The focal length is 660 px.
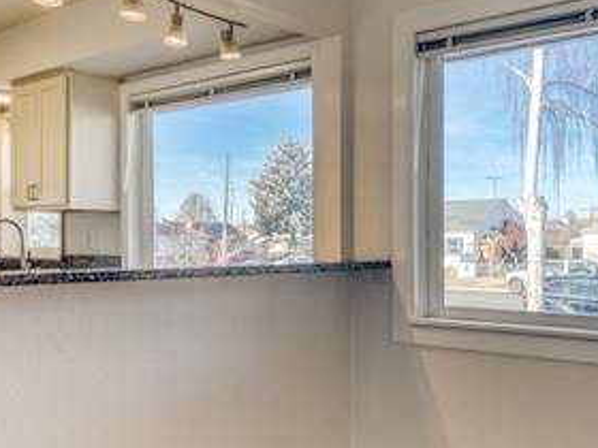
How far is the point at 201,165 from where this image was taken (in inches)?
158

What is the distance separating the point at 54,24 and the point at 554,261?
291cm

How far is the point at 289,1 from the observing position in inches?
103

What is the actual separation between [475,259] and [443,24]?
35.3 inches

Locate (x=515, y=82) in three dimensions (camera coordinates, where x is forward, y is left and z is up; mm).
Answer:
(2382, -803, 530)

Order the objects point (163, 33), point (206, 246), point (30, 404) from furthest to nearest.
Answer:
point (206, 246) → point (163, 33) → point (30, 404)

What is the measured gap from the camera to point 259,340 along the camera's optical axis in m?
2.50

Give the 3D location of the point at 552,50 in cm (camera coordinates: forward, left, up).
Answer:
(227, -90, 63)

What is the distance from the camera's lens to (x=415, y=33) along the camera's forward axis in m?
2.59

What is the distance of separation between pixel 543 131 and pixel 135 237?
2.78 meters

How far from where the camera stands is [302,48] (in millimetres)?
3305

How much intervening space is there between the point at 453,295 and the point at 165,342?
106cm

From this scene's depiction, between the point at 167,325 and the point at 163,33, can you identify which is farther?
the point at 163,33

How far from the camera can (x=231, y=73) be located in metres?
3.73

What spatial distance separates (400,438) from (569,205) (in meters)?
1.15

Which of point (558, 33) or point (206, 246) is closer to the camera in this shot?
point (558, 33)

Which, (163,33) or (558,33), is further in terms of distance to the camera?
(163,33)

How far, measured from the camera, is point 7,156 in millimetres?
4985

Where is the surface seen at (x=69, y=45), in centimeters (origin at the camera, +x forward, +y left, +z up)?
(380, 112, 90)

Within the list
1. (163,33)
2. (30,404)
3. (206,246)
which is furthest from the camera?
(206,246)

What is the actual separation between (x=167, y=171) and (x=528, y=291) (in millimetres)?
2507

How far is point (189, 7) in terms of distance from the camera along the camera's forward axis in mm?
2735

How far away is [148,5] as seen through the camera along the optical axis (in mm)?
3312
